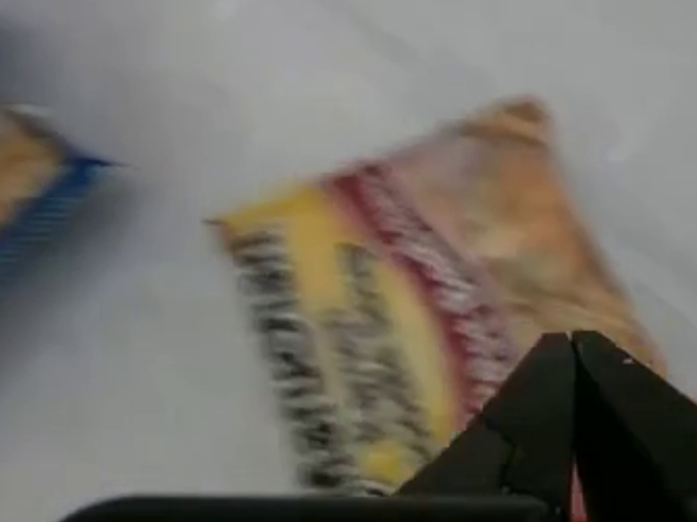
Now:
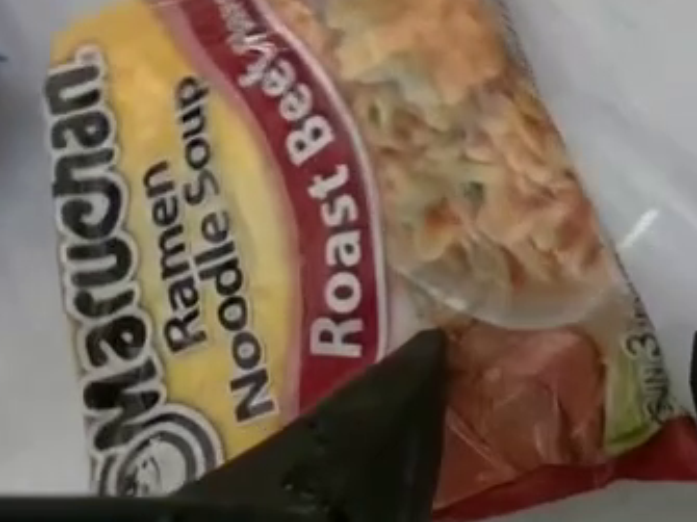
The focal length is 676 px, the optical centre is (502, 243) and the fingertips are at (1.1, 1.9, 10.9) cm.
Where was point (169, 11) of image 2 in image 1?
[334, 198]
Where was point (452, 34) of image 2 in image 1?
[556, 232]
